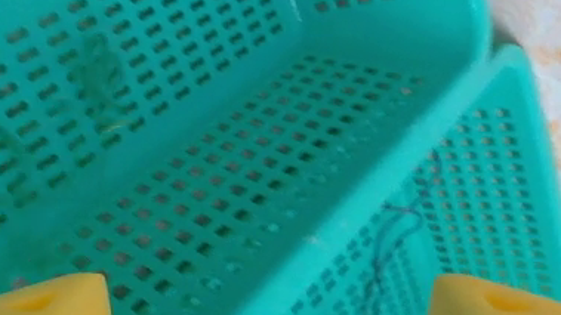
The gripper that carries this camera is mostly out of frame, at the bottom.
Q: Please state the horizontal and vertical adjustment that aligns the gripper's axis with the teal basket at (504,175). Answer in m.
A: Right: 0.16 m, down: 0.15 m.
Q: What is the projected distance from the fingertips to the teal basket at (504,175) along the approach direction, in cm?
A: Roughly 26 cm.
